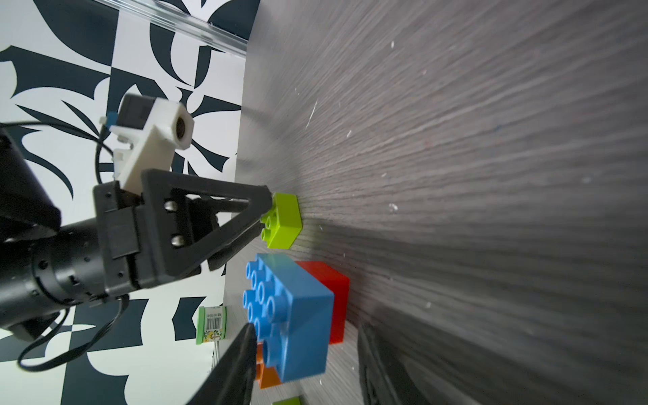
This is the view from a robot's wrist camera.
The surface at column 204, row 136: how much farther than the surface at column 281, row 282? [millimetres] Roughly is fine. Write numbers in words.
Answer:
Five hundred twenty-three millimetres.
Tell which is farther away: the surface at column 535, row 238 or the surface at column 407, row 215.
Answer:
The surface at column 407, row 215.
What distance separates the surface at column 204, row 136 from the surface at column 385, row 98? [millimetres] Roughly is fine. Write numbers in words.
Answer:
Six hundred twenty-five millimetres.
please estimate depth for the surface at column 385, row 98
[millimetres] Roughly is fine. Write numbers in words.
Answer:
One hundred three millimetres.
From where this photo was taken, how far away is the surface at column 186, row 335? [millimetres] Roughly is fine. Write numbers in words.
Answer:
Five hundred ninety-five millimetres.
